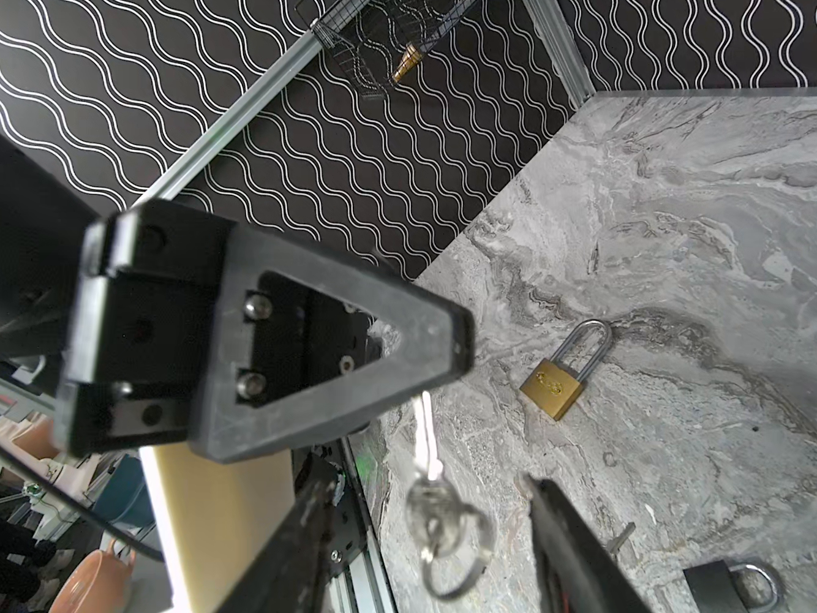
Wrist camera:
Input: To place the black padlock at <727, 593> at the brass padlock at <556, 386>, which direction across the image would it travel, left or right?
Output: Left.
Input: If the brass padlock at <556, 386> stays put, does the black padlock at <727, 593> need a nudge closer to the camera or farther from the camera to meet it?
Output: Farther.
Input: gripper needs to back off from the black padlock at <727, 593> — up or down in the frame?
Output: Up.
